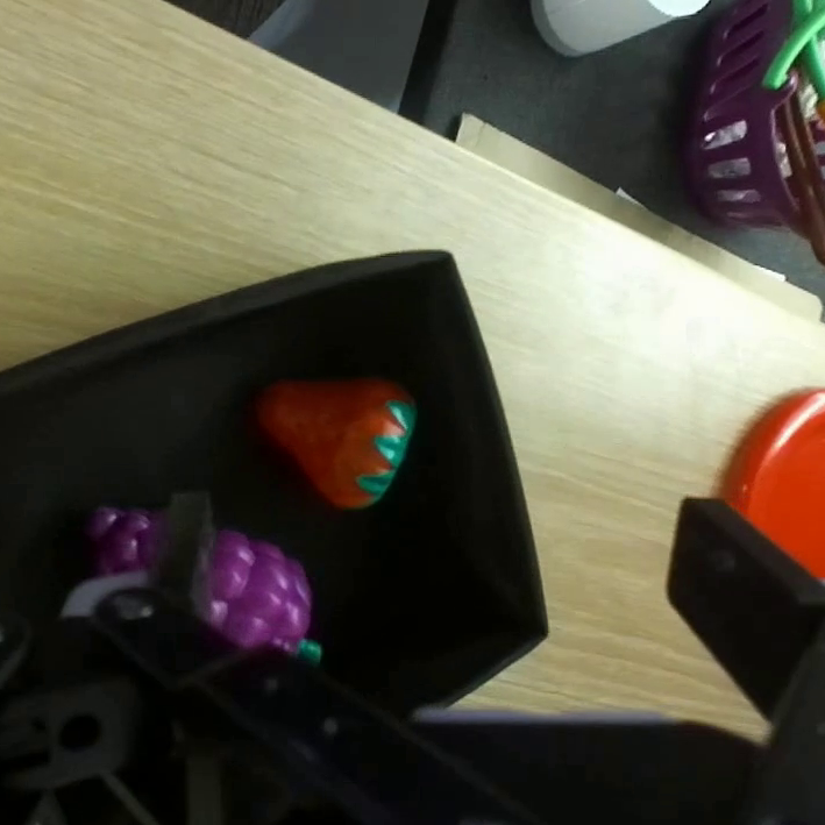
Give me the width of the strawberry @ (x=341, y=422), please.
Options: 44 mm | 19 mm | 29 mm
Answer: 44 mm
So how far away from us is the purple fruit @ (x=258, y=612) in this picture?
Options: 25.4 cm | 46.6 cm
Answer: 25.4 cm
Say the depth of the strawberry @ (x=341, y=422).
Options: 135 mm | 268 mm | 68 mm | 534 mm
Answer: 268 mm
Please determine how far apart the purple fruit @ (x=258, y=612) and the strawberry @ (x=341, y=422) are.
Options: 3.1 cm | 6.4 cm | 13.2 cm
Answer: 6.4 cm
